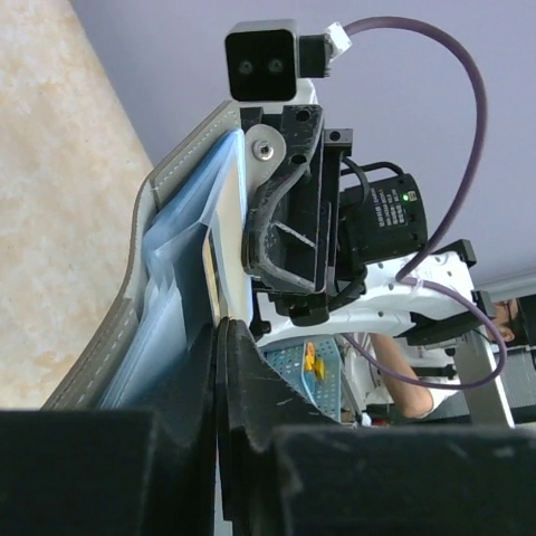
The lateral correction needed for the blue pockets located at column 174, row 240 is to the left.
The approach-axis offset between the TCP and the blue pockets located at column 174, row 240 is 5 millimeters.
